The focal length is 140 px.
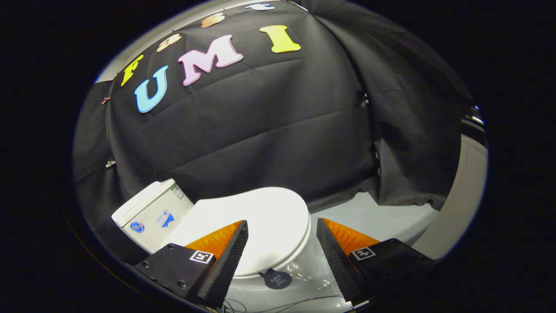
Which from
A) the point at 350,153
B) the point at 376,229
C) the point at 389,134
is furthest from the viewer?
the point at 350,153

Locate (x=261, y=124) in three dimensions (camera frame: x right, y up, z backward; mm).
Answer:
(-88, 189, -710)

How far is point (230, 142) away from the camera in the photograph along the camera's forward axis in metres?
0.713

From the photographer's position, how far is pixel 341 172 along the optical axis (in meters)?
0.865

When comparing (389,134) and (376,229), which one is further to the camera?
(389,134)

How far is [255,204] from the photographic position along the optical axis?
43.2cm

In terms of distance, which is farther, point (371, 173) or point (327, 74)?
point (371, 173)

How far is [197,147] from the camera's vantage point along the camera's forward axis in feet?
2.270

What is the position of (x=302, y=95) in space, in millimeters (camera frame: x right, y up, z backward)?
(131, 380, -686)

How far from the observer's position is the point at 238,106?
661 mm

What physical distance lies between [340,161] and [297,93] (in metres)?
0.543

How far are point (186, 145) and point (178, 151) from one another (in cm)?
7.6

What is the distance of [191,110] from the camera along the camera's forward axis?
2.034ft

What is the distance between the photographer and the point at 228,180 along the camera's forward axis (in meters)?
0.777

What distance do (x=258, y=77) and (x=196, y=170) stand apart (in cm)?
68.3

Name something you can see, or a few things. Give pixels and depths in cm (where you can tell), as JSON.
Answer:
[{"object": "tank", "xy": [149, 213]}, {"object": "pale floor", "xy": [383, 218], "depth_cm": 55.8}, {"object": "small white toilet", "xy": [261, 235]}]

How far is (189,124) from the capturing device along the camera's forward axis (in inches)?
25.25

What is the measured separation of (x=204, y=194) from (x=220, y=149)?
14.40 inches
